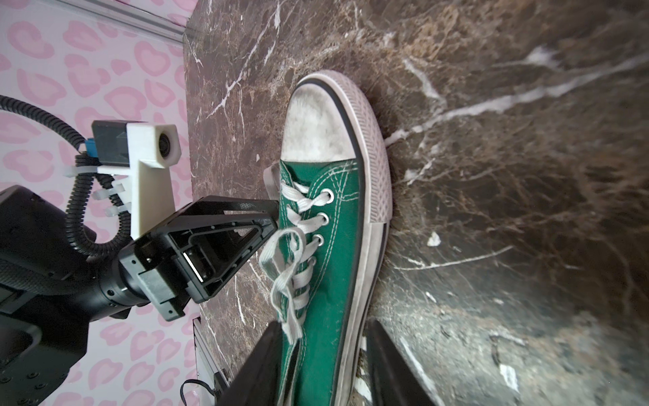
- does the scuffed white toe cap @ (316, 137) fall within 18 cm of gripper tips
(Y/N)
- Y.
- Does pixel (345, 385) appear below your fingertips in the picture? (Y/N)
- Y.
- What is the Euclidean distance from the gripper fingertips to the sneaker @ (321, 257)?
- 73 mm.
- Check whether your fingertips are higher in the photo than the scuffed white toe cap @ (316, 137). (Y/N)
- N.
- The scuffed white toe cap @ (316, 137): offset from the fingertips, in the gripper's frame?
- Left 2 mm, up 58 mm, forward 85 mm.
